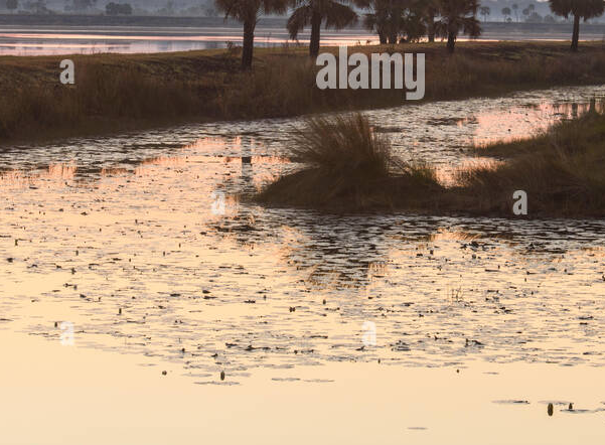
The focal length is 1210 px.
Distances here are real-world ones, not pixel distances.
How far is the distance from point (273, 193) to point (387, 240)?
4.53 metres

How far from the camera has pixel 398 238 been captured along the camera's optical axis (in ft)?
60.4

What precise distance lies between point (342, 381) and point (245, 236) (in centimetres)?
819

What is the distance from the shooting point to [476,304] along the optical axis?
44.7 feet

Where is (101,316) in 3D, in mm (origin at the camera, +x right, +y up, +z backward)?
(-2112, -980, -13050)

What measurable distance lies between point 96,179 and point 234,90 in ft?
66.3

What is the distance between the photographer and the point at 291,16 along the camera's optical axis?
5681 cm

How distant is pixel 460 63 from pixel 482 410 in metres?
54.7

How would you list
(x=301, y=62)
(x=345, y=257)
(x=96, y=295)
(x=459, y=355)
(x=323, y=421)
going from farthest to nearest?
(x=301, y=62) → (x=345, y=257) → (x=96, y=295) → (x=459, y=355) → (x=323, y=421)

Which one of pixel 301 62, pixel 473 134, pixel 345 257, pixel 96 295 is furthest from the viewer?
pixel 301 62

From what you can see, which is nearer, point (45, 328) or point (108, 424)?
point (108, 424)

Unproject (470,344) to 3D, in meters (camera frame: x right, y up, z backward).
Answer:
(1.63, -1.18, -11.79)

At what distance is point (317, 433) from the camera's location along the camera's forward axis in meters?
9.04

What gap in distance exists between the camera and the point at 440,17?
3043 inches

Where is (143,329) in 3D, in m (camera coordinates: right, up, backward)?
(-1.59, -1.07, -12.42)

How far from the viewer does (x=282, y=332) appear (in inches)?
483

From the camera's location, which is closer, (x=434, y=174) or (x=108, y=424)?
(x=108, y=424)

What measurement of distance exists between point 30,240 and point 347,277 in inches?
207

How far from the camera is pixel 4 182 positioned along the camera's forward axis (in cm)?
2501

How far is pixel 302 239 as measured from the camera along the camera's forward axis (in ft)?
60.2

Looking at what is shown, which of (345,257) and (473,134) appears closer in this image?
(345,257)

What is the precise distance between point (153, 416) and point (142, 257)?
7.21 m

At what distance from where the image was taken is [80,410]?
9.78 meters
